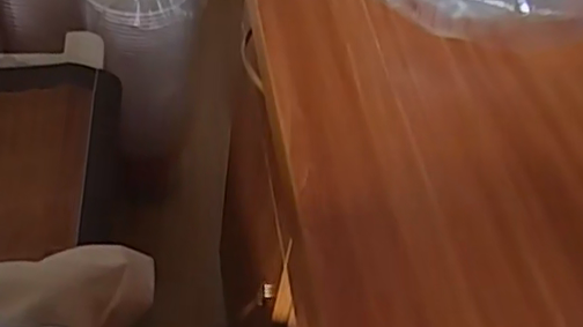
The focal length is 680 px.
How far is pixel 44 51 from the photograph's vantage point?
86.3 cm

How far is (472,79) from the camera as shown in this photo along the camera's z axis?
1.309 ft

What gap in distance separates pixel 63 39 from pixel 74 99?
0.13m

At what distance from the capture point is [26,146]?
27.78 inches

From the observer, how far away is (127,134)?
1.05 metres

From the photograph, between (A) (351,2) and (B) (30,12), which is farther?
(B) (30,12)

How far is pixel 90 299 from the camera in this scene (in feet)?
1.93

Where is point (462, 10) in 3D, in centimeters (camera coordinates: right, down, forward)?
(9.7, -8.9, 40.9)

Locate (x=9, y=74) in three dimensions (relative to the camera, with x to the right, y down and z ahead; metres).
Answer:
(-0.339, -0.106, 0.784)

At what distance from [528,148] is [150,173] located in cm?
81.1

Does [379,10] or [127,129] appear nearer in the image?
[379,10]

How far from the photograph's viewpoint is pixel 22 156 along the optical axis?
69.8 cm

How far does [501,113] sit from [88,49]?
59.4 centimetres

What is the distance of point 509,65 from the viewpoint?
406mm

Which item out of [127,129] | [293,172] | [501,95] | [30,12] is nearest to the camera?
[293,172]

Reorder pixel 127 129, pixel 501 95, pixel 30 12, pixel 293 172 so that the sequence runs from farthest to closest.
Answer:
pixel 127 129 → pixel 30 12 → pixel 501 95 → pixel 293 172

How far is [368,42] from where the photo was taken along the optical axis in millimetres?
406

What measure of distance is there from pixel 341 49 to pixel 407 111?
0.06m

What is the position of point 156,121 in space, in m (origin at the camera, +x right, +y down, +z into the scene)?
(-0.207, -0.063, 1.029)

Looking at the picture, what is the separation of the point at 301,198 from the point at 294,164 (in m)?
0.02

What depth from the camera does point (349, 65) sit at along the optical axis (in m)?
0.40

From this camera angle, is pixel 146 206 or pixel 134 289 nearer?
pixel 134 289

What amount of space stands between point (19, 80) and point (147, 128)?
277 millimetres
